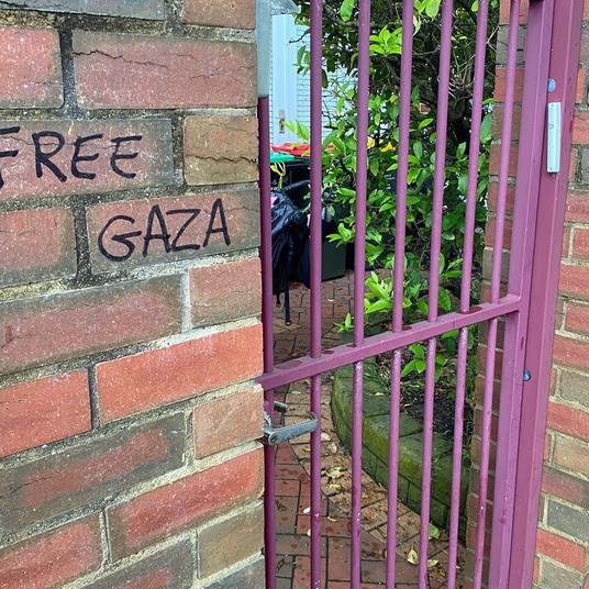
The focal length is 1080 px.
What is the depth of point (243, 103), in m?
1.35
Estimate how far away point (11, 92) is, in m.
1.18
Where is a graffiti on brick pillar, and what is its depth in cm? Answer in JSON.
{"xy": [163, 231], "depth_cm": 131.2}
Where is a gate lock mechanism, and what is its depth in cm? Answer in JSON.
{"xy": [286, 430], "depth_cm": 156.5}
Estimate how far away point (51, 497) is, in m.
1.27
